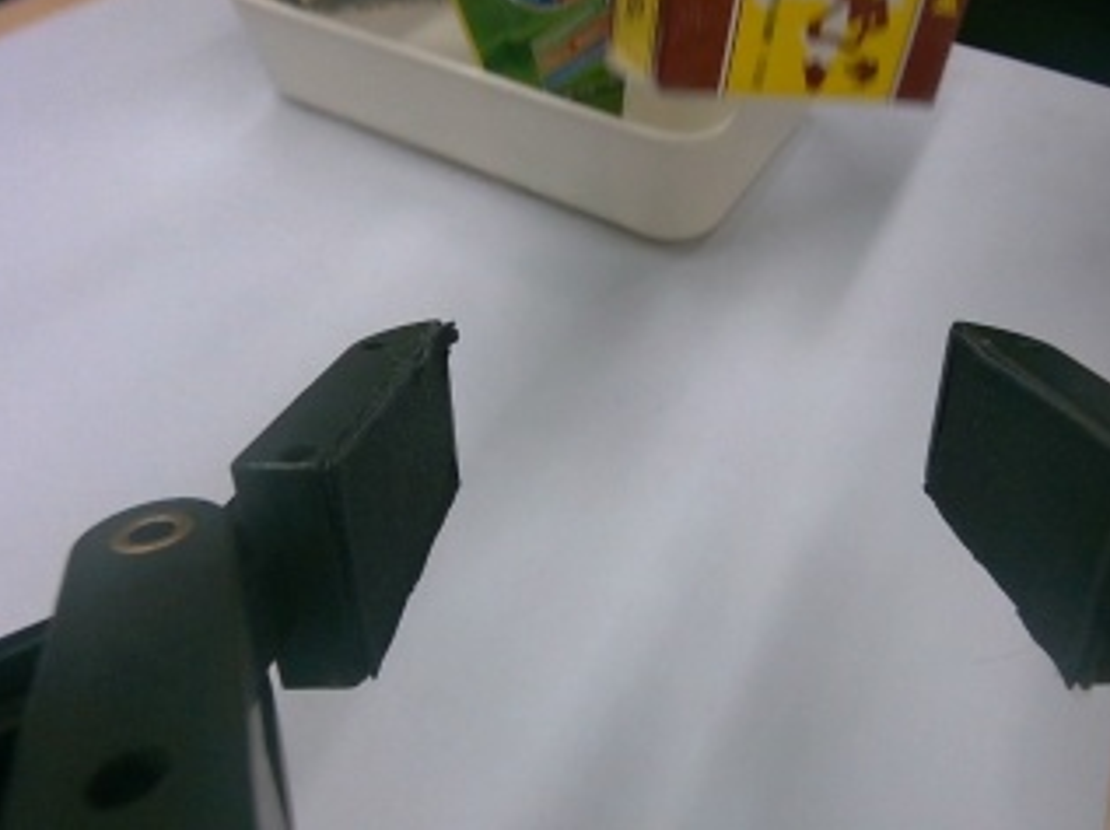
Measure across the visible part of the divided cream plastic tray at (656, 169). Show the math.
Real span ≈ 20.5 cm
Opposite edges: (250, 29), (750, 178)
Span in pixels = sqrt((750 - 250)^2 + (178 - 29)^2) = 522 px
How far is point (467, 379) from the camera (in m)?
0.24
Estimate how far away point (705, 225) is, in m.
0.27
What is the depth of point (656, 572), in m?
0.20
